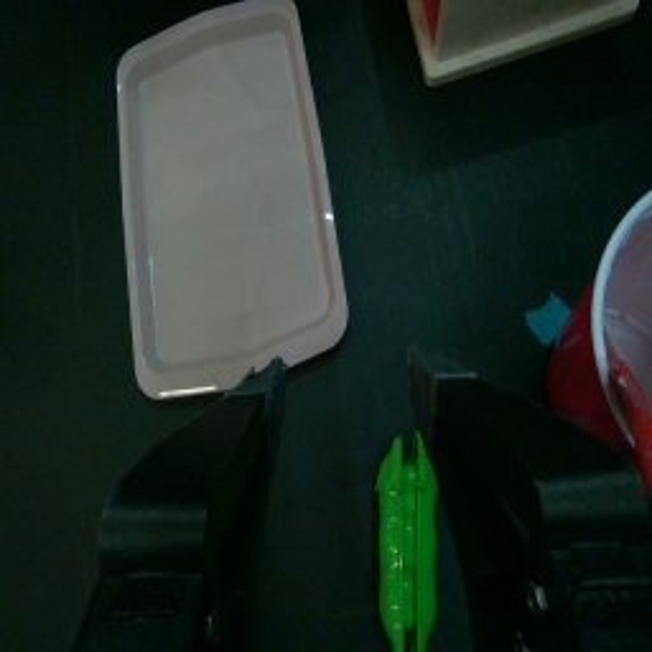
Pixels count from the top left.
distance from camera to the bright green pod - 8 inches
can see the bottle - No
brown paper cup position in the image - Not in view
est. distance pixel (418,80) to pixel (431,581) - 10 inches
